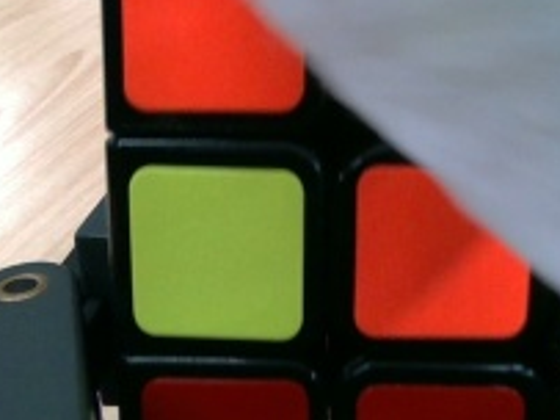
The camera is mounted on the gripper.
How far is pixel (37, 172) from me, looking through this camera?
24.9cm
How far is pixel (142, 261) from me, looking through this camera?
7.0cm
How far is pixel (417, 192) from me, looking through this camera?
6.5cm
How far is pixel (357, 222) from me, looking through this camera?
6.6cm
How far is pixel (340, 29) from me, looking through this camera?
6.1cm
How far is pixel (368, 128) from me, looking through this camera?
6.4cm
